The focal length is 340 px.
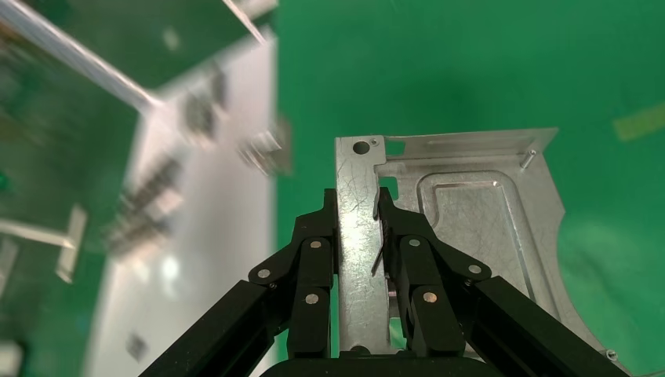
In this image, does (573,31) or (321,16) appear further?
(321,16)

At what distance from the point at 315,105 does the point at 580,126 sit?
0.826 feet

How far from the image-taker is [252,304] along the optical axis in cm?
9.6

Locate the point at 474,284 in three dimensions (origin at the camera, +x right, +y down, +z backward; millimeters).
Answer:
(42, 28, -103)

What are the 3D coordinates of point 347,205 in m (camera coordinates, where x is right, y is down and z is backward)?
(0.007, 0.006, -0.155)

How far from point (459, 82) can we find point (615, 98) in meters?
0.117

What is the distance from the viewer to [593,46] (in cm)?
27.3

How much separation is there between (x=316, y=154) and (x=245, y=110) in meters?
0.292

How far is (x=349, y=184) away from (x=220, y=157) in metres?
0.464

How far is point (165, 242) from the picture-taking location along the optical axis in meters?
0.542

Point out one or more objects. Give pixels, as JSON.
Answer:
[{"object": "plate", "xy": [470, 227]}]

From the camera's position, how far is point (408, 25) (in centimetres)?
36.9

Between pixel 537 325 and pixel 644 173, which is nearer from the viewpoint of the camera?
pixel 537 325

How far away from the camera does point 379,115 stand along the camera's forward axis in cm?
34.5

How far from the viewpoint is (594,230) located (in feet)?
0.758

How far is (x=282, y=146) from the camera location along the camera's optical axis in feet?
1.287

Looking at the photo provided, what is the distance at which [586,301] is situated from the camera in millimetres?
220

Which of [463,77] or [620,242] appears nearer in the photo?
[620,242]
